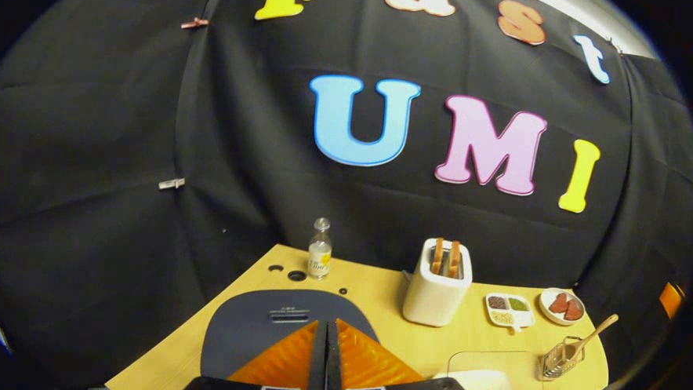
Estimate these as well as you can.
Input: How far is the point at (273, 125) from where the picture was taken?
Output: approximately 0.776 m
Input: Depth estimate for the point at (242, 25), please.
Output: approximately 0.697 m
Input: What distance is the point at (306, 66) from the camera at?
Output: approximately 0.723 m
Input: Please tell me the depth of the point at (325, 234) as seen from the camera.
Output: approximately 0.687 m
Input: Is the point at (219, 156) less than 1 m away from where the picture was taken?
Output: yes
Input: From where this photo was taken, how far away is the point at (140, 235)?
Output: approximately 0.631 m
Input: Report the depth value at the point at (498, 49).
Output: approximately 0.590 m
